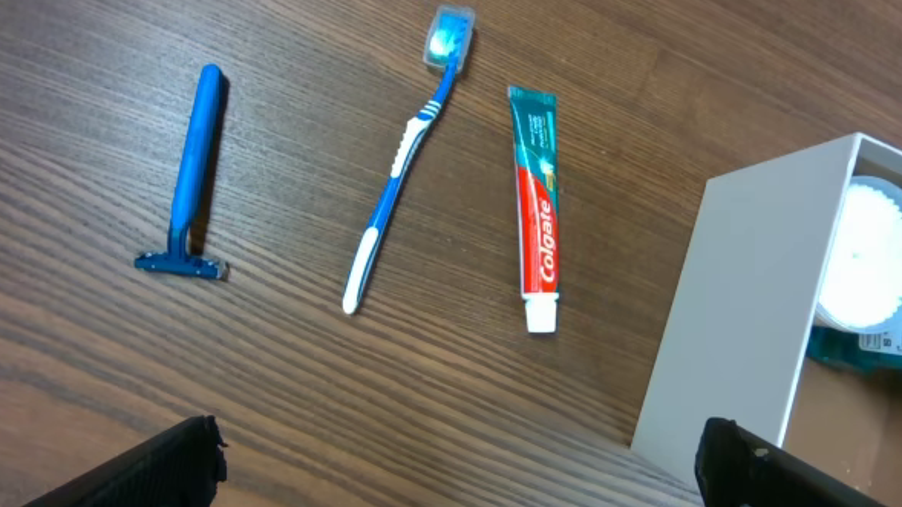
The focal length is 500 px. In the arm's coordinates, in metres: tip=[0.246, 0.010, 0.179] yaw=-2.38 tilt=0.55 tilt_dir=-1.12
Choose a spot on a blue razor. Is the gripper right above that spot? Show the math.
Blue razor: at (173, 262)
Spot straight below the gripper: (398, 345)
Gap right in the image ≈ -0.117 m
Gap up in the image ≈ 0.044 m
Image right, in the arm's axes = (cos(yaw), sin(yaw)) = (cos(-2.38), sin(-2.38)) = (-0.724, -0.690)
Image up, in the arm's axes = (-sin(yaw), cos(yaw)) = (0.690, -0.724)
Move = gap right * image right + gap up * image up = -0.117 * (-0.724, -0.690) + 0.044 * (0.690, -0.724) = (0.115, 0.049) m
New position = tip + move = (0.246, 0.010) + (0.115, 0.049) = (0.361, 0.059) m
Distance to move = sqrt(0.115^2 + 0.049^2) = 0.125 m
Lined up (within 0.02 m)? 0.125 >= 0.02, so no
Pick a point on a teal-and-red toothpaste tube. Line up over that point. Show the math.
Teal-and-red toothpaste tube: at (533, 104)
Spot straight below the gripper: (398, 345)
Gap right in the image ≈ 0.077 m
Gap up in the image ≈ 0.141 m
Image right, in the arm's axes = (cos(yaw), sin(yaw)) = (cos(-2.38), sin(-2.38)) = (-0.724, -0.690)
Image up, in the arm's axes = (-sin(yaw), cos(yaw)) = (0.690, -0.724)
Move = gap right * image right + gap up * image up = 0.077 * (-0.724, -0.690) + 0.141 * (0.690, -0.724) = (0.042, -0.155) m
New position = tip + move = (0.246, 0.010) + (0.042, -0.155) = (0.288, -0.145) m
Distance to move = sqrt(0.042^2 + (-0.155)^2) = 0.161 m
Lined up already (within 0.02 m)? 0.161 >= 0.02, so no
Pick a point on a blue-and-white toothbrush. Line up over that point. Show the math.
Blue-and-white toothbrush: at (452, 28)
Spot straight below the gripper: (398, 345)
Gap right in the image ≈ 0.027 m
Gap up in the image ≈ 0.182 m
Image right, in the arm's axes = (cos(yaw), sin(yaw)) = (cos(-2.38), sin(-2.38)) = (-0.724, -0.690)
Image up, in the arm's axes = (-sin(yaw), cos(yaw)) = (0.690, -0.724)
Move = gap right * image right + gap up * image up = 0.027 * (-0.724, -0.690) + 0.182 * (0.690, -0.724) = (0.106, -0.150) m
New position = tip + move = (0.246, 0.010) + (0.106, -0.150) = (0.352, -0.140) m
Distance to move = sqrt(0.106^2 + (-0.150)^2) = 0.184 m
Lined up already (within 0.02 m)? 0.184 >= 0.02, so no
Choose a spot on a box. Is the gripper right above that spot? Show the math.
Box: at (861, 425)
Spot straight below the gripper: (398, 345)
Gap right in the image ≈ 0.317 m
Gap up in the image ≈ -0.059 m
Image right, in the arm's axes = (cos(yaw), sin(yaw)) = (cos(-2.38), sin(-2.38)) = (-0.724, -0.690)
Image up, in the arm's axes = (-sin(yaw), cos(yaw)) = (0.690, -0.724)
Move = gap right * image right + gap up * image up = 0.317 * (-0.724, -0.690) + (-0.059) * (0.690, -0.724) = (-0.270, -0.176) m
New position = tip + move = (0.246, 0.010) + (-0.270, -0.176) = (-0.024, -0.166) m
Distance to move = sqrt((-0.270)^2 + (-0.176)^2) = 0.322 m
Lined up (within 0.02 m)? 0.322 >= 0.02, so no
